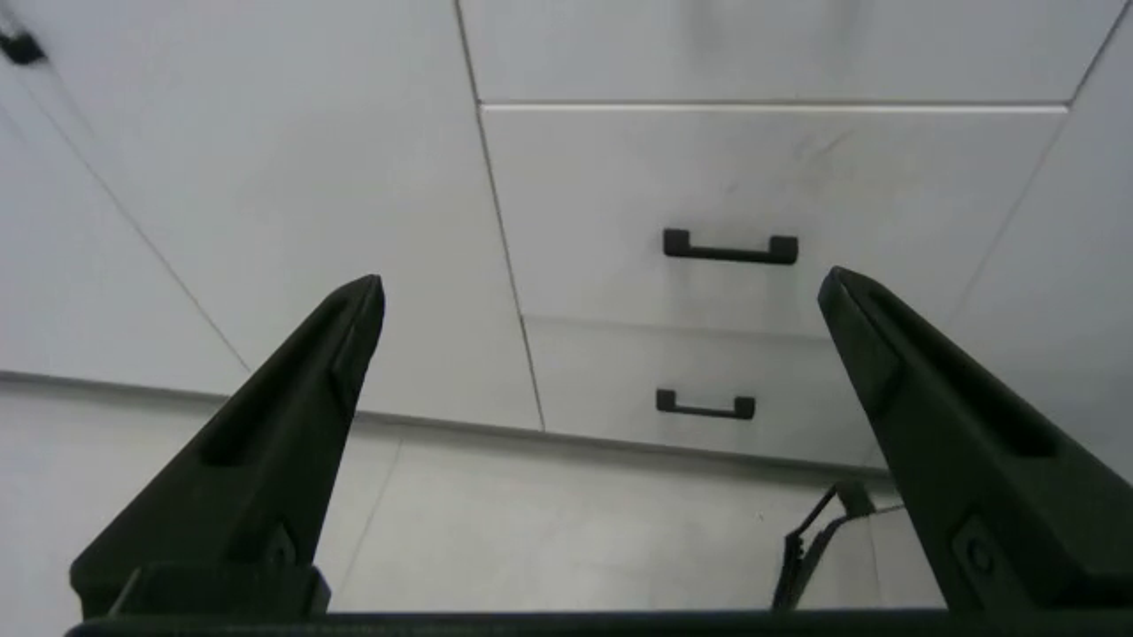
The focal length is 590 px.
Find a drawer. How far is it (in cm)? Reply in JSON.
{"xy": [891, 184], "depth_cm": 41.7}
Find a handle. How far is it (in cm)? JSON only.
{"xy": [781, 255], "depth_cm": 45.4}
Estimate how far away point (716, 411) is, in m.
0.614
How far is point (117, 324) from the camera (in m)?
0.708
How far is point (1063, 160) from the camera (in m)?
0.390
